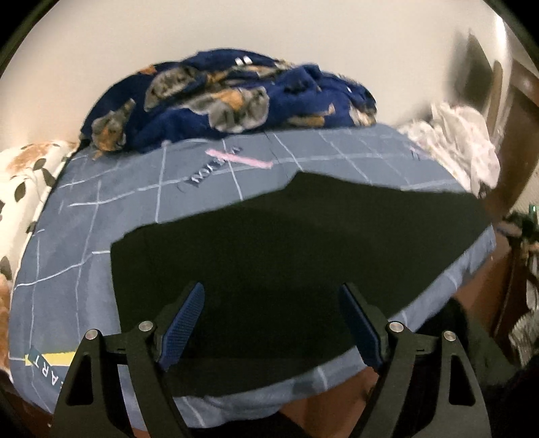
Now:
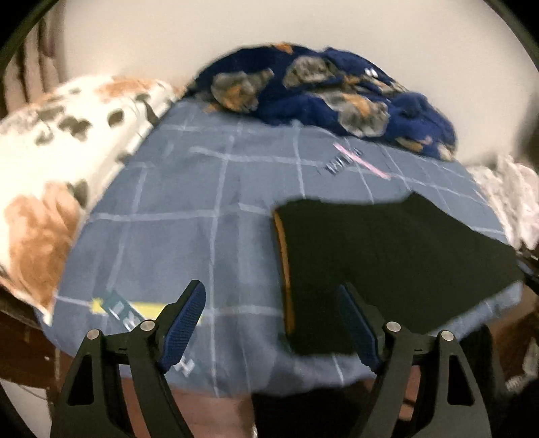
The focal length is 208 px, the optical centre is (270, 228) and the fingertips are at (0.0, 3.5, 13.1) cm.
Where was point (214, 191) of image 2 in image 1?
[84, 240]
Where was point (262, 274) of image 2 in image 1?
[106, 314]
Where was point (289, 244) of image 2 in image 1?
[117, 281]
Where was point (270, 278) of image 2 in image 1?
[111, 317]
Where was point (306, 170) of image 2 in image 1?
[165, 191]
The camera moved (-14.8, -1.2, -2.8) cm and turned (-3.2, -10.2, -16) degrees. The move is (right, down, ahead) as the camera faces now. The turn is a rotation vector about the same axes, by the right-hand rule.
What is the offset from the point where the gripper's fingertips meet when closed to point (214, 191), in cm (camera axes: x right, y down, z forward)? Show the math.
Match in image 1: (84, 240)
Lens distortion: too large to triangulate
Depth ≈ 28.2 cm
Right of the camera ≈ -7.9 cm
Down from the camera ≈ -5.1 cm
From the fingertips = (right, down, depth) − fingertips = (-7.9, -5.1, 28.2) − (0.0, 3.5, 13.1) = (-7.9, -8.6, 15.1) cm
Between the fingers? no
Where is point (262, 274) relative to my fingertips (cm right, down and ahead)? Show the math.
Match in image 1: (106, 314)
Lens distortion: too large to triangulate
Depth ≈ 21.1 cm
Right of the camera = (x − centre x) × depth ÷ focal length = (262 − 270) × 21.1 ÷ 208 = -0.8 cm
Down from the camera = (y − centre y) × depth ÷ focal length = (274 − 228) × 21.1 ÷ 208 = 4.7 cm
From the fingertips = (right, down, depth) − fingertips = (-0.8, 4.7, 21.1) − (0.0, 3.5, 13.1) = (-0.8, 1.2, 8.0) cm
Between the fingers? no
